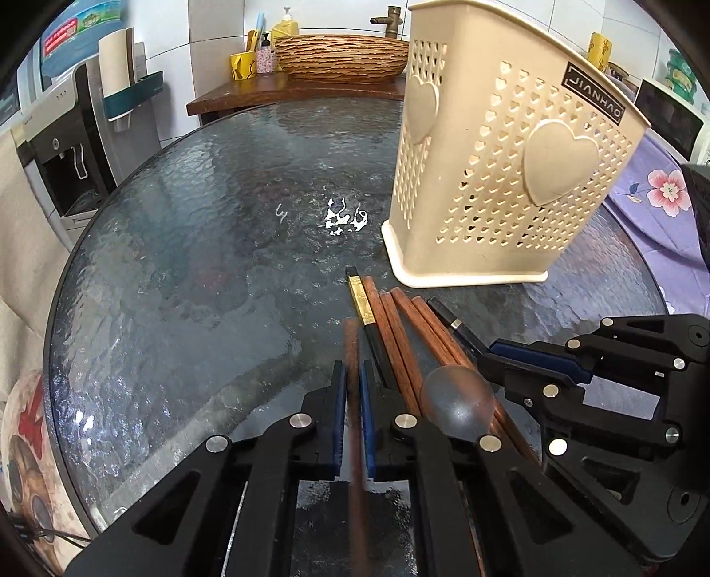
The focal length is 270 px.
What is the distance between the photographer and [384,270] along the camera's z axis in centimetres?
17.3

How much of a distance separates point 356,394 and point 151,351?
0.399 ft

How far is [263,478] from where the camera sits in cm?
5.3

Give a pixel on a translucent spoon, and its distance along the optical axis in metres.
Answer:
(457, 400), 0.114 metres

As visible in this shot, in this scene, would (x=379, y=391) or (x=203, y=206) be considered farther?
(x=203, y=206)

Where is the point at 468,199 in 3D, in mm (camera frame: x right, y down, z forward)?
(53, -46, 112)

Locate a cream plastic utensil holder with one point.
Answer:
[510,178]

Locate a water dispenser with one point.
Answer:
(71,147)

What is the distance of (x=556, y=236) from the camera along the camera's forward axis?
13.9cm

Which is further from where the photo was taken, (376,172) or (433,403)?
(376,172)

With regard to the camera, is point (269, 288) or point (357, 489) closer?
point (357, 489)

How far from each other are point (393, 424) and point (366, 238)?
0.14 meters

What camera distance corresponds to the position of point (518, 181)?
0.10 m

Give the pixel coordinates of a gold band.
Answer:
[362, 302]

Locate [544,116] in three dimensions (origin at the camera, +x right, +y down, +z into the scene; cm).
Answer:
(7.8, -7.5, 7.1)

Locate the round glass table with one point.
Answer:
[200,244]

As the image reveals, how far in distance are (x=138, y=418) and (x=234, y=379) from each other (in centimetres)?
6.6

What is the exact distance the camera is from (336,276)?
0.17 metres

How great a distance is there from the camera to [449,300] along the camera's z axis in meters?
0.16

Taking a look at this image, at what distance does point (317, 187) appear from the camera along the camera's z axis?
224 mm

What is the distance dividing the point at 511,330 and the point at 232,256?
0.19 m

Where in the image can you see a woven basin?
(342, 58)

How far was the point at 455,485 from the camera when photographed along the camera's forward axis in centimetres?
5.0
